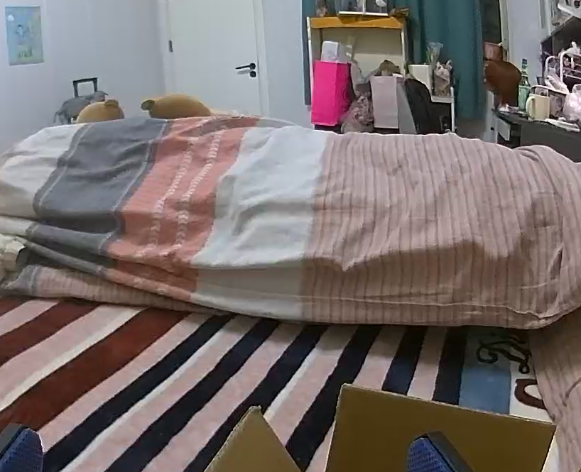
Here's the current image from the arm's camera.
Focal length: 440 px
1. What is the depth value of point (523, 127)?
1246mm
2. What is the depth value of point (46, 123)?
2451mm
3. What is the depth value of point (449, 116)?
2483mm
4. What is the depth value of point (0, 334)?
549mm
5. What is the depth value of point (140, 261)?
645mm
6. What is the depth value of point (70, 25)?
2494mm
